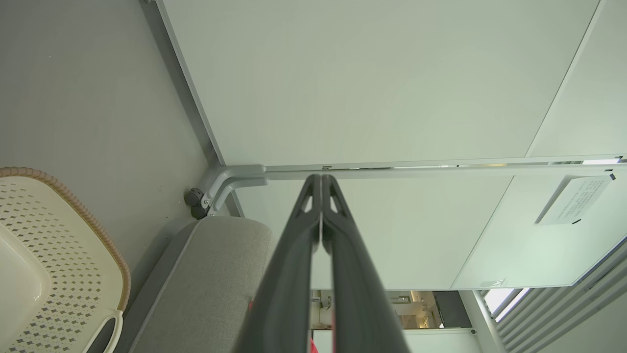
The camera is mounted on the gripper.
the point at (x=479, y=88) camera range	71.7 centimetres
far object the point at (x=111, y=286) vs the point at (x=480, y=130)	the point at (x=480, y=130)
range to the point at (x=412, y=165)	91.2 centimetres
